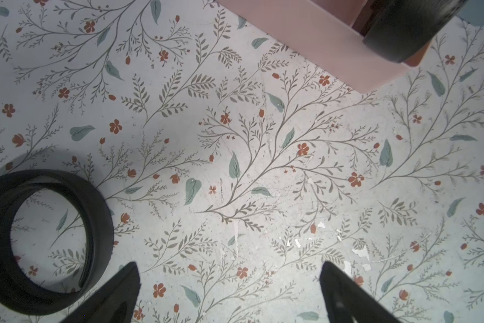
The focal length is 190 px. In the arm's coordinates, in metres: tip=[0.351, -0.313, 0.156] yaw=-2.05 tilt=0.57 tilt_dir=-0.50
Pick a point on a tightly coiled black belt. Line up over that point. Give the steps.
Tightly coiled black belt: at (408, 29)
Where the gripper would land: (227, 219)
Error right in the picture: about 0.129 m
Error up in the picture: about 0.144 m
Picture right, in the arm's axes = (cos(yaw), sin(yaw)) = (cos(-2.05), sin(-2.05)) = (-0.461, -0.887)
Picture up, in the arm's axes = (-sin(yaw), cos(yaw)) = (0.887, -0.461)
Move = error right * picture right + error up * picture up = 0.129 * (-0.461, -0.887) + 0.144 * (0.887, -0.461) = (0.068, -0.181) m
Goal = tip + move = (0.351, -0.313) + (0.068, -0.181) = (0.419, -0.494) m
Length of the move = sqrt(0.068^2 + (-0.181)^2) = 0.193 m
Lined up already (within 0.02 m)? 0.193 >= 0.02, so no
